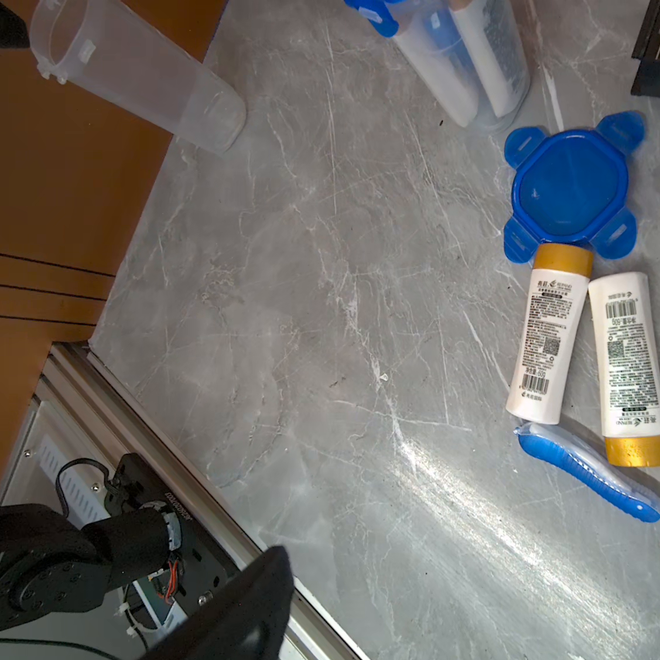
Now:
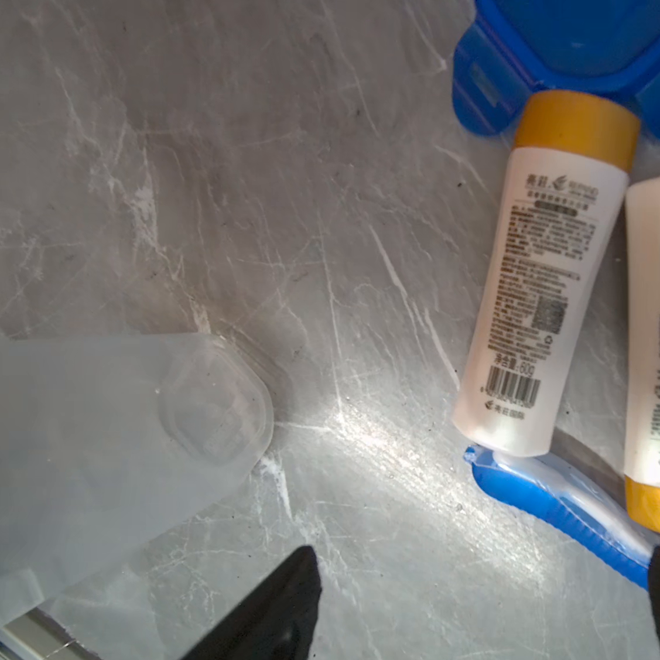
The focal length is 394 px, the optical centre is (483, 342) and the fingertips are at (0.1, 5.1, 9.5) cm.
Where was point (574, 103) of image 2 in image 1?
[558, 248]
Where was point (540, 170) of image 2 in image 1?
[544, 279]
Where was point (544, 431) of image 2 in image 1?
[555, 410]
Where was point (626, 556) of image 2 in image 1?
[608, 485]
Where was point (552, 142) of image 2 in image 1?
[549, 266]
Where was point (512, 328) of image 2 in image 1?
[533, 354]
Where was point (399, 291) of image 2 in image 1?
[478, 344]
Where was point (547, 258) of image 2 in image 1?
[549, 319]
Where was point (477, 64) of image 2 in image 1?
[514, 232]
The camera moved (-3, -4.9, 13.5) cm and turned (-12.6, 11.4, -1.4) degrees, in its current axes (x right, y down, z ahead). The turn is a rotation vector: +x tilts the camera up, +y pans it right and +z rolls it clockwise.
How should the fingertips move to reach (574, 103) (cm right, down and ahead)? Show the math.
Same point in image 1: (558, 248)
Lens distortion: small
Corrected for the turn = (558, 248) rotated by (12.6, -11.4, 1.4) degrees = (485, 153)
Disparity in x = 485 - 574 = -89 px
Pixels from centre = 485 - 483 = 2 px
Depth = (focal length * move right - pixels from centre * move ahead) / disparity = (394 * (-3) - 2 * 13.5) / (-89) = (-1182 - 27) / (-89) = -1209 / (-89) = 13.6 cm
Right of the camera: about 3.1 cm
Down from the camera: about -7.7 cm
Offset = (right, down, depth) - fingertips = (3.1, -7.7, 13.6) - (0.1, 5.1, 9.5) = (3.0, -12.8, 4.1) cm
Between the fingers? no
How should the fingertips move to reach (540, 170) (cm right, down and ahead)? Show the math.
Same point in image 1: (544, 279)
Lens distortion: small
Corrected for the turn = (544, 279) rotated by (12.6, -11.4, 1.4) degrees = (469, 187)
Disparity in x = 469 - 540 = -71 px
Pixels from centre = 469 - 483 = -14 px
Depth = (focal length * move right - pixels from centre * move ahead) / disparity = (394 * (-3) - (-14) * 13.5) / (-71) = (-1182 - (-189)) / (-71) = -993 / (-71) = 14.0 cm
Right of the camera: about 2.0 cm
Down from the camera: about -5.7 cm
Offset = (right, down, depth) - fingertips = (2.0, -5.7, 14.0) - (0.1, 5.1, 9.5) = (1.9, -10.8, 4.5) cm
Between the fingers? no
